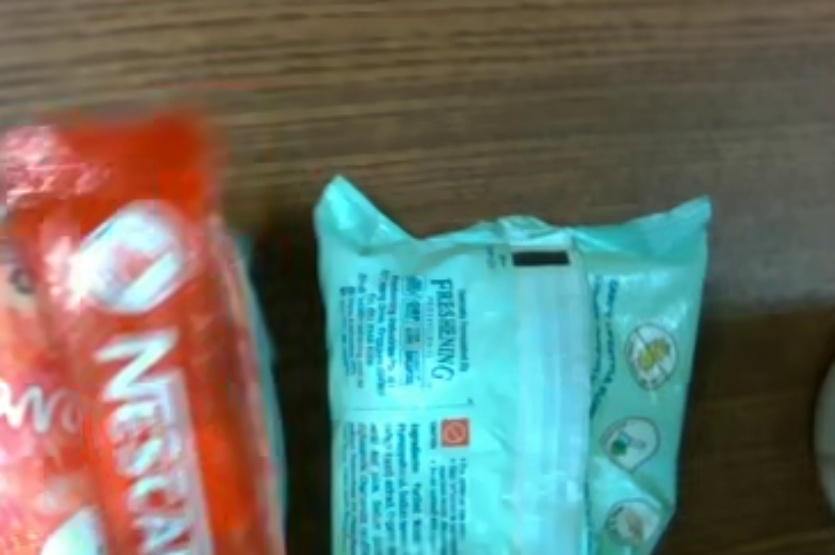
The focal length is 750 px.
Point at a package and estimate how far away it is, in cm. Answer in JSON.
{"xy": [514, 322], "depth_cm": 13.7}
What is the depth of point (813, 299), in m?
0.182
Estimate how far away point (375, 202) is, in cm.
16.4
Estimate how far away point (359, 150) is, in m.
0.164
